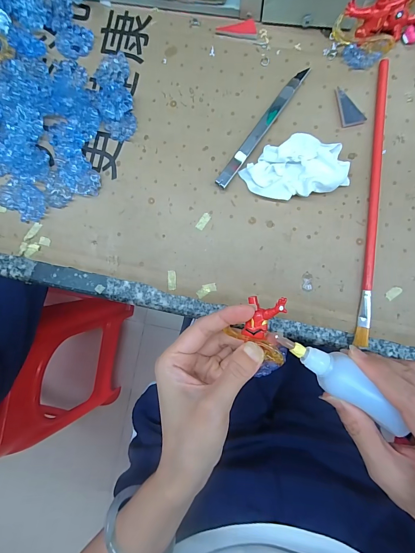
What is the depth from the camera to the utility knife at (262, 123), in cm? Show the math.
Opposite edges: (304, 69), (218, 186)
True size parallel to the image plane ≈ 13.7 cm
Size in pixels = sqrt((304 - 218)^2 + (186 - 69)^2) = 145 px
Focal length ≈ 290 px
Depth = focal length * true size / size in pixels = 290 * 13.7 / 145 = 27.4 cm
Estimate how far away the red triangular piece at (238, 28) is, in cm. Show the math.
Opposite edges: (215, 28), (256, 28)
True size parallel to the image plane ≈ 4.0 cm
Size in pixels = 256 - 215 = 41 px
Depth = focal length * true size / size in pixels = 290 * 4.0 / 41 = 28.3 cm
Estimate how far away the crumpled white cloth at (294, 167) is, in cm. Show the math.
Opposite edges: (243, 181), (349, 161)
True size parallel to the image plane ≈ 9.7 cm
Size in pixels = sqrt((349 - 243)^2 + (181 - 161)^2) = 108 px
Depth = focal length * true size / size in pixels = 290 * 9.7 / 108 = 26.0 cm
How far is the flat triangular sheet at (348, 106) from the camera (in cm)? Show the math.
Opposite edges: (337, 87), (346, 128)
True size parallel to the image plane ≈ 3.8 cm
Size in pixels = sqrt((346 - 337)^2 + (128 - 87)^2) = 42 px
Depth = focal length * true size / size in pixels = 290 * 3.8 / 42 = 26.2 cm
